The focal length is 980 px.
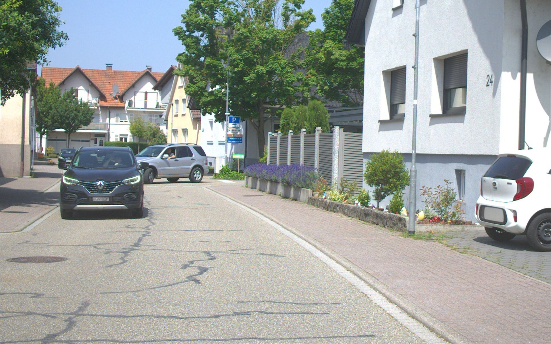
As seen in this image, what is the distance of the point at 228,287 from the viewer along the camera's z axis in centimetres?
1068

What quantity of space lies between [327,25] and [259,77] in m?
7.10

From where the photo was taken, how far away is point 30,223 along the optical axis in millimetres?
19854

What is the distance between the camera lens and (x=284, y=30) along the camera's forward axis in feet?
161

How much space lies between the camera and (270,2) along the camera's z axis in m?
51.0

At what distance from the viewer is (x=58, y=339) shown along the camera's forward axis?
776 cm

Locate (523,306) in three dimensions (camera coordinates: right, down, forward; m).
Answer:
(2.41, 1.32, 9.50)

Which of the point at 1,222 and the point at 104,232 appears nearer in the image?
the point at 104,232

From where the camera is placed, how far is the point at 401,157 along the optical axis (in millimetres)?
21178

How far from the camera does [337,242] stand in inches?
607

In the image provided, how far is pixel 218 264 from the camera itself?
12764 millimetres

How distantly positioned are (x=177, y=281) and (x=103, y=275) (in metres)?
0.95

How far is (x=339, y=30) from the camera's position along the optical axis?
5392cm

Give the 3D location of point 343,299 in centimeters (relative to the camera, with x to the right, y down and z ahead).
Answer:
(70, 132, 993)

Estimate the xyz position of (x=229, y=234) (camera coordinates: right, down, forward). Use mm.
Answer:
(-770, 1133, 17100)

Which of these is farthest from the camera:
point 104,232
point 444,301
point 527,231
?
point 104,232

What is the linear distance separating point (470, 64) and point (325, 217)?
440 centimetres

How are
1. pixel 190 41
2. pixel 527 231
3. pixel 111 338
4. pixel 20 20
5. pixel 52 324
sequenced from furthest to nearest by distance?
pixel 190 41 > pixel 20 20 > pixel 527 231 > pixel 52 324 > pixel 111 338

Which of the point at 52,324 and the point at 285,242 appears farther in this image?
the point at 285,242

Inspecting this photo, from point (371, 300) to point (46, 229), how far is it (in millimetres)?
10026

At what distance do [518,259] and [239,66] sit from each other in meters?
37.3

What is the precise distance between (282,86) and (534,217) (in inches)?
1510

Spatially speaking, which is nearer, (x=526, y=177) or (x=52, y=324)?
(x=52, y=324)
